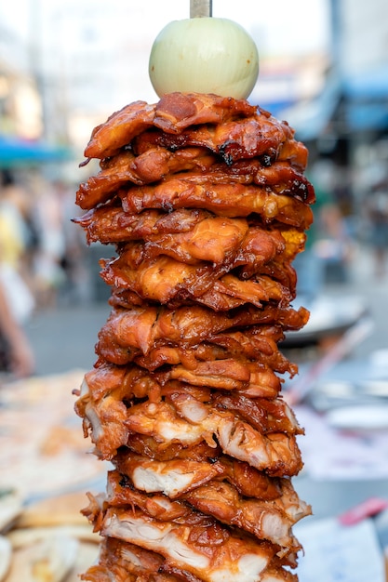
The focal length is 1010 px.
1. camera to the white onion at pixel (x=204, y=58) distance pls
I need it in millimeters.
Roughly 747 millimeters
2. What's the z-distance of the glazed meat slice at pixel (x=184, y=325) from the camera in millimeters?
Roughly 731 millimeters
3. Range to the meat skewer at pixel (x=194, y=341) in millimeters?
Roughly 732 millimeters
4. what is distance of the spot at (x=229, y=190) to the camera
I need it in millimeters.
Roughly 725 millimeters
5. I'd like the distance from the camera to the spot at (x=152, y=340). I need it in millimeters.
Roughly 730 millimeters
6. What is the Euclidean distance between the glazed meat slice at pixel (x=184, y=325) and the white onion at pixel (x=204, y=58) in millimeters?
Roughly 199 millimeters
